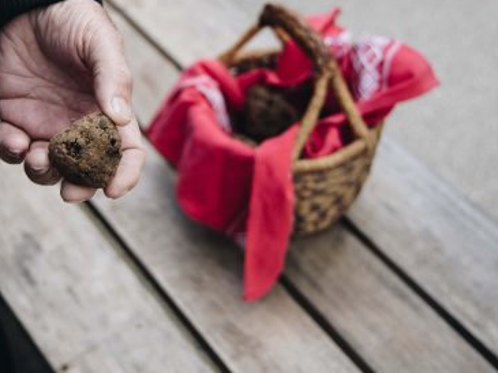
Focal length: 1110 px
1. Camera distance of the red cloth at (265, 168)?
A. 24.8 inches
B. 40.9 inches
B.
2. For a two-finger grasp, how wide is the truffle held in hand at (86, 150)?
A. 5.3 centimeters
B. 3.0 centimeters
A.
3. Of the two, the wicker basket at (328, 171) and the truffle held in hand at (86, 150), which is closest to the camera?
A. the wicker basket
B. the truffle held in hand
B.
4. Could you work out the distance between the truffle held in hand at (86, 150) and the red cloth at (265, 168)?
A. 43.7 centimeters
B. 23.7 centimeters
B.
